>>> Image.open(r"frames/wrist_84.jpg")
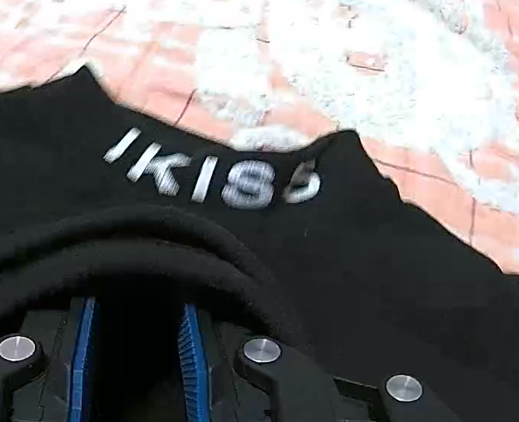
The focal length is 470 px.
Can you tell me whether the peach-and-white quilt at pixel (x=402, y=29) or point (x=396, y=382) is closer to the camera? Point (x=396, y=382)
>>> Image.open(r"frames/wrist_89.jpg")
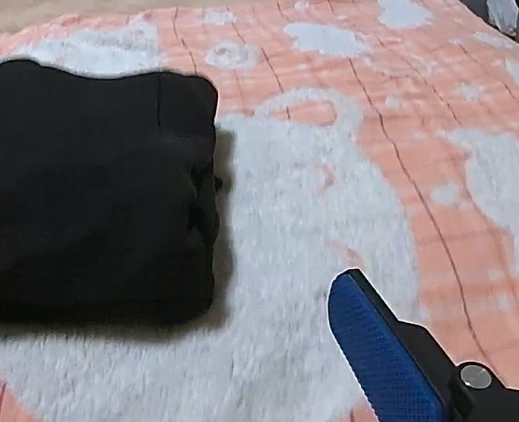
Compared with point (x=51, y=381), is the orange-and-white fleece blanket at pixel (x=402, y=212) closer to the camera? No
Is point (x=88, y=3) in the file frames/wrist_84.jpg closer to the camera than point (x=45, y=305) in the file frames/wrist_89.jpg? No
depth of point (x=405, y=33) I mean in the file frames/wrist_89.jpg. 55.5 cm
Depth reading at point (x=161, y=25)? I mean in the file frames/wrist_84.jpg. 28.1 cm
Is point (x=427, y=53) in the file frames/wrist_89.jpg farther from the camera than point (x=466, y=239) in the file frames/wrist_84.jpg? Yes
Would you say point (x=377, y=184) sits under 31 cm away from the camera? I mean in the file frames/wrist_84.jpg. Yes
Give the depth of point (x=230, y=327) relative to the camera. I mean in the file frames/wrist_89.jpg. 22.6 cm
